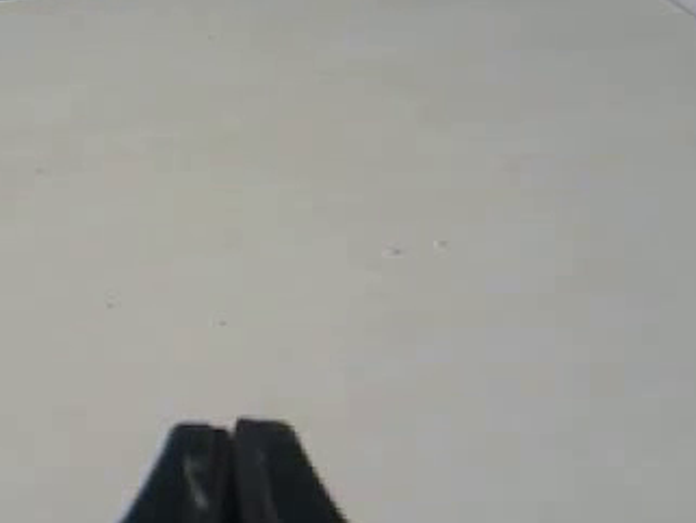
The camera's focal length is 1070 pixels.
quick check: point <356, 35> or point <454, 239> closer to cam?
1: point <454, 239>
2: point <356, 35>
1
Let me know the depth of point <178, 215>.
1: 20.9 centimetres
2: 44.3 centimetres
2
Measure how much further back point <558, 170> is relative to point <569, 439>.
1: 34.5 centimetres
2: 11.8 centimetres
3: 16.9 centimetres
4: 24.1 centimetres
2
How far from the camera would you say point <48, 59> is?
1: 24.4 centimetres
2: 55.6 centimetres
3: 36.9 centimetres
2
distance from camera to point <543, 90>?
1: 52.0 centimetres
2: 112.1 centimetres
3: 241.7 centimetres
1
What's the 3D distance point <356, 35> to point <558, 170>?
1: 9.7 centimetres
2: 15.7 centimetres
2
